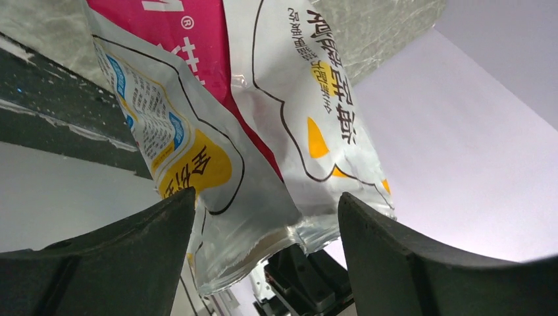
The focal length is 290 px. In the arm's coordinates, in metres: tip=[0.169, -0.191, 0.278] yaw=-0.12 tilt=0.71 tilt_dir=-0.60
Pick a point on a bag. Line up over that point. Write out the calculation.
Bag: pixel (224, 72)
Spot straight below the gripper: (217, 127)
Error right in the picture ≈ 0.024 m
Error up in the picture ≈ 0.005 m
Picture right, in the arm's axes = (cos(yaw), sin(yaw)) = (cos(-0.12), sin(-0.12)) = (0.993, -0.120)
Picture up, in the arm's axes = (-sin(yaw), cos(yaw)) = (0.120, 0.993)
Move = error right × picture right + error up × picture up = 0.024 × (0.993, -0.120) + 0.005 × (0.120, 0.993) = (0.024, 0.002) m
New position = tip + move = (0.169, -0.191) + (0.024, 0.002) = (0.193, -0.189) m
Distance to move = √(0.024² + 0.002²) = 0.024 m
Lined up before the move (within 0.02 m)? 0.024 ≥ 0.02, so no
